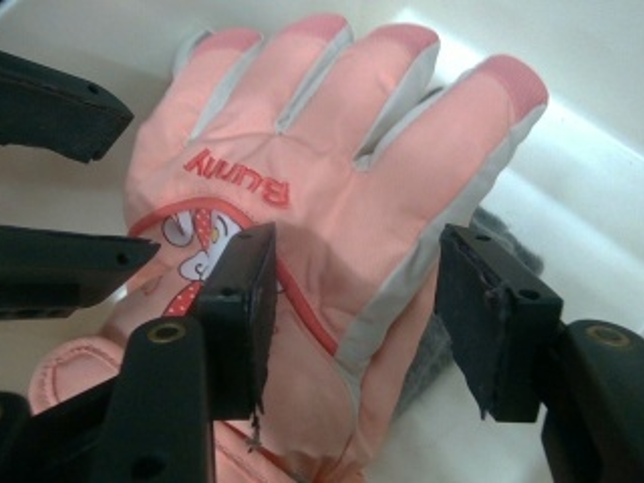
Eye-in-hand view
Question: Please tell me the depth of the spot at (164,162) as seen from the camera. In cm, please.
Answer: 11.4 cm

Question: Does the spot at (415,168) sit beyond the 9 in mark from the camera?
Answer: no

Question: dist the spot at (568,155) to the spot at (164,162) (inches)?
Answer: 7.7 in

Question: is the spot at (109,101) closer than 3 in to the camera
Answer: no

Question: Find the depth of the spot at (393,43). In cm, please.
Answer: 11.3 cm

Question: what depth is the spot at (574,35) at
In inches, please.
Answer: 7.6 in

